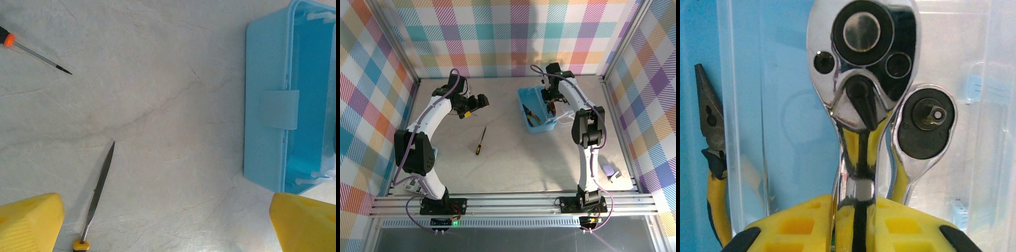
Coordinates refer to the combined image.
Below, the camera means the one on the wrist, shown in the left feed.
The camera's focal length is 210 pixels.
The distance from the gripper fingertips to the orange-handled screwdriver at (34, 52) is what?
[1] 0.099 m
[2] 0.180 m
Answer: [2] 0.180 m
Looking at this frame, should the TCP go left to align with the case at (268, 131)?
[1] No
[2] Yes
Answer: [1] No
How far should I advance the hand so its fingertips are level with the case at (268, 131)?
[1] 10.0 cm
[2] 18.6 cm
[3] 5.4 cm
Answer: [2] 18.6 cm
